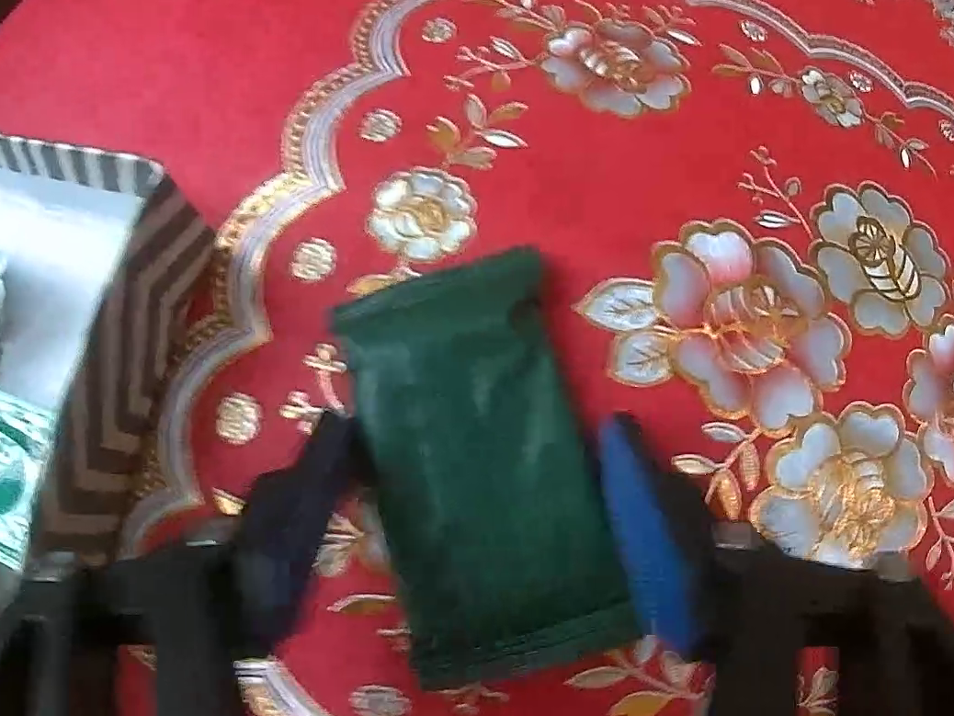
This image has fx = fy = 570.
> I'm wondering whether the dark green packet is less wide than 0.02 meters.
no
> i need the depth for the dark green packet
In m, please.
0.117 meters
> How far apart, point to point, are the dark green packet at (491, 460) and the snack box at (109, 313) in m?
0.087 meters
